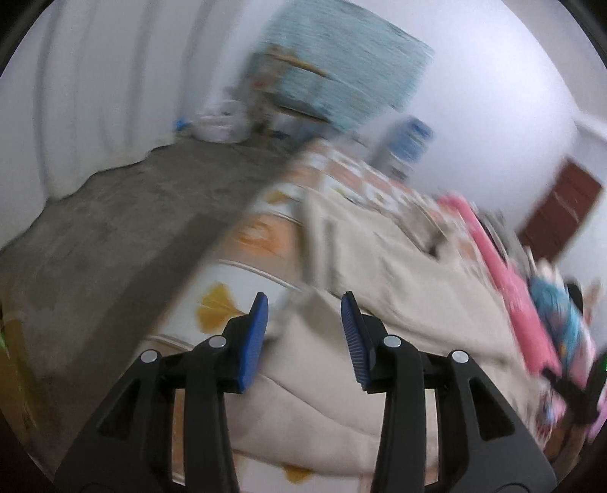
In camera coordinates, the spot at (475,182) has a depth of 191.1 cm.
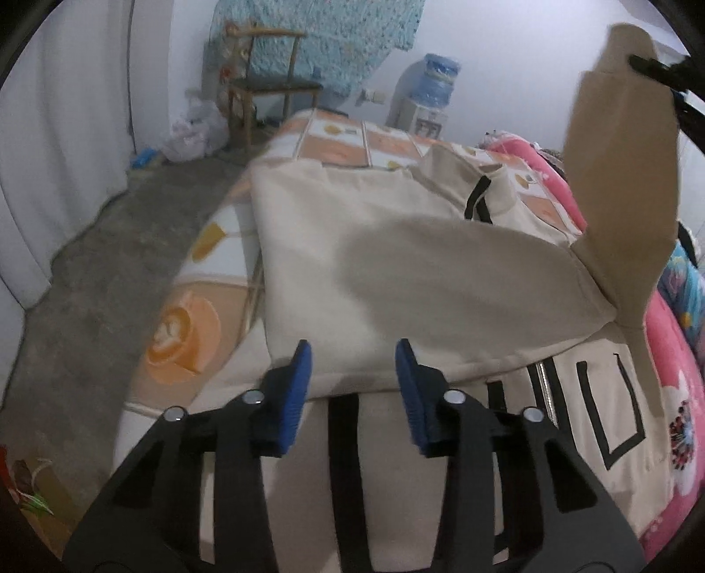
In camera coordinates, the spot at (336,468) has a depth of 10.4 cm.
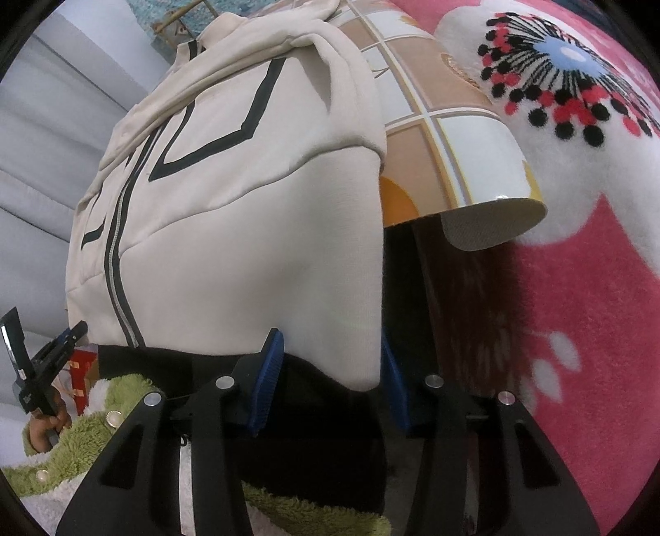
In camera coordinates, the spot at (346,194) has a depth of 8.4 cm.
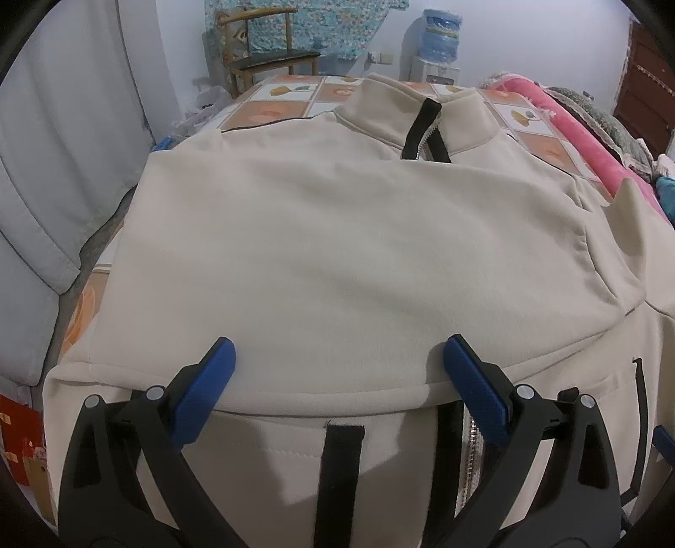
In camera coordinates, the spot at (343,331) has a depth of 10.9 cm.
